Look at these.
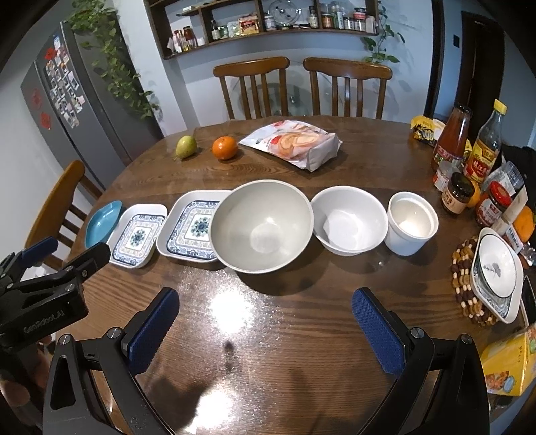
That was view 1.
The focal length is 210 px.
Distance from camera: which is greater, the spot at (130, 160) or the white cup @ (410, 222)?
The spot at (130, 160).
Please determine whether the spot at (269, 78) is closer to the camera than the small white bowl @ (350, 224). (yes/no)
No.
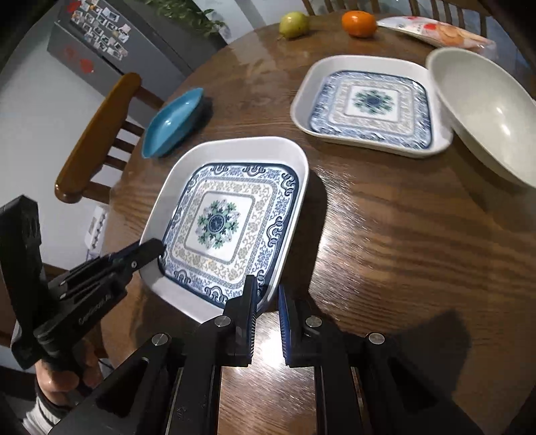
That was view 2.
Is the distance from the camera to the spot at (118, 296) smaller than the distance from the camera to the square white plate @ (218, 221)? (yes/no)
Yes.
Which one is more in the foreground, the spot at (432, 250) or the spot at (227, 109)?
The spot at (432, 250).
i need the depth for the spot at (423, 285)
4.1 inches.
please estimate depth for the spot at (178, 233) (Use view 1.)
14.1 inches.
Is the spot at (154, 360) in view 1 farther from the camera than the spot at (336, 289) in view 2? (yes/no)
Yes.
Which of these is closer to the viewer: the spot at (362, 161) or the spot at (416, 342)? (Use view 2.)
The spot at (416, 342).
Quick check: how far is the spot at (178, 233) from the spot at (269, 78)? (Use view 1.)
48.7 inches.
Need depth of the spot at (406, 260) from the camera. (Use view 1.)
10.4 inches.
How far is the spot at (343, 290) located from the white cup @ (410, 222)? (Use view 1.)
6.5 inches.
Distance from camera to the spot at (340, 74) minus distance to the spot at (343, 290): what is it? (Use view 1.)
19.6 inches.
